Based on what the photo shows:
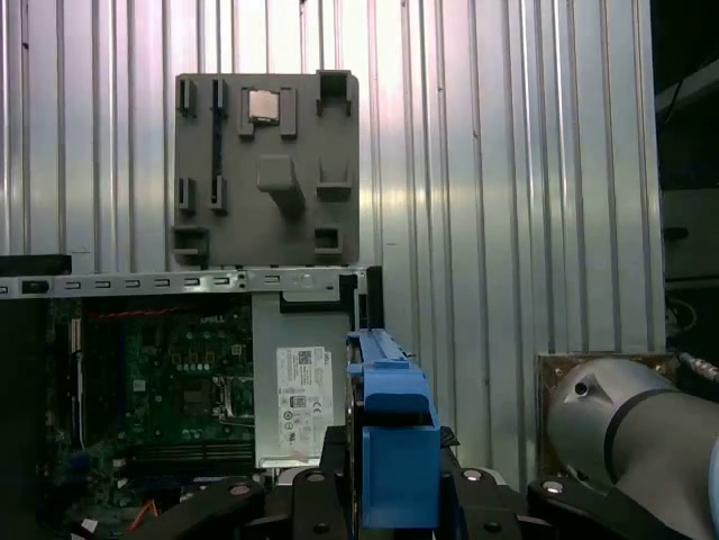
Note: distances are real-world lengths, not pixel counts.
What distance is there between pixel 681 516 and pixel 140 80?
25.43 inches

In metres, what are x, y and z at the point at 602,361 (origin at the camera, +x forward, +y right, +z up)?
(0.496, 0.275, -0.097)

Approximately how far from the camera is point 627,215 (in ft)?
1.73

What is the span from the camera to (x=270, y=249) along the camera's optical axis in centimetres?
50.5

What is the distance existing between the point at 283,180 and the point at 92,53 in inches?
13.34

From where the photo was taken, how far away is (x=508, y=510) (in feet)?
0.32

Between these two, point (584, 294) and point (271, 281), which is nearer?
point (271, 281)

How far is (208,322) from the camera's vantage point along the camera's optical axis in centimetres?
48.7

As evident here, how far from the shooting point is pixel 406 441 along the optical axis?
11.5 centimetres

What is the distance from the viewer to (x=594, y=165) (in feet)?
1.73

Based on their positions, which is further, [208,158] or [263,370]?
[208,158]

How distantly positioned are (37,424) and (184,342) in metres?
0.17

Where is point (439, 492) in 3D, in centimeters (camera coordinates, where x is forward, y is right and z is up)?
(11.4, 2.1, -5.6)

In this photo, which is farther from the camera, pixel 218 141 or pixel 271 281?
pixel 218 141

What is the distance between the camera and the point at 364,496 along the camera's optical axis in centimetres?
11.3

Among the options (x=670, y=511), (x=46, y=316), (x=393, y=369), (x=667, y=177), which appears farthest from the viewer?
(x=667, y=177)

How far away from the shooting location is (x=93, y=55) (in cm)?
51.3

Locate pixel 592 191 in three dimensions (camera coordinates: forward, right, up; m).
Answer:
(0.526, 0.280, 0.099)

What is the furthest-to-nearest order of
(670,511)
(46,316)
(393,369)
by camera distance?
1. (46,316)
2. (670,511)
3. (393,369)

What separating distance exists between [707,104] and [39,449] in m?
1.65

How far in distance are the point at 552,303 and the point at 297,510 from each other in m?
0.49

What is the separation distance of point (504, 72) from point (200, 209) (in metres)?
0.39

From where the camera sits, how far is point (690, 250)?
3.223 ft
